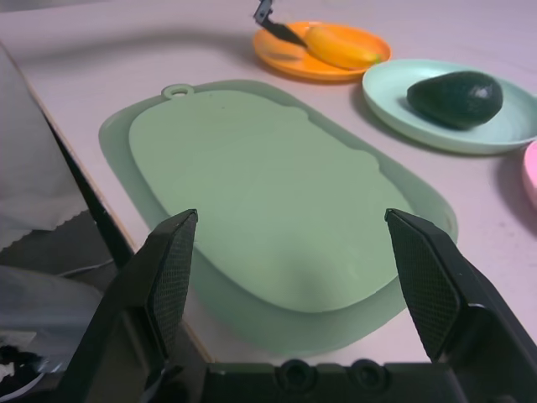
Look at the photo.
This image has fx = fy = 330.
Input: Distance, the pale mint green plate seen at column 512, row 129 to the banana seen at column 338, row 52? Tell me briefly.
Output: About 9 in.
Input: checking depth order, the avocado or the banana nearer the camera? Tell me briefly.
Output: The avocado is the nearer one.
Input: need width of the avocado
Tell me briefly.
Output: I'd put it at 2 in.
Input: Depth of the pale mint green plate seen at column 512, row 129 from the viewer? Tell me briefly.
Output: Roughly 13 in from the viewpoint.
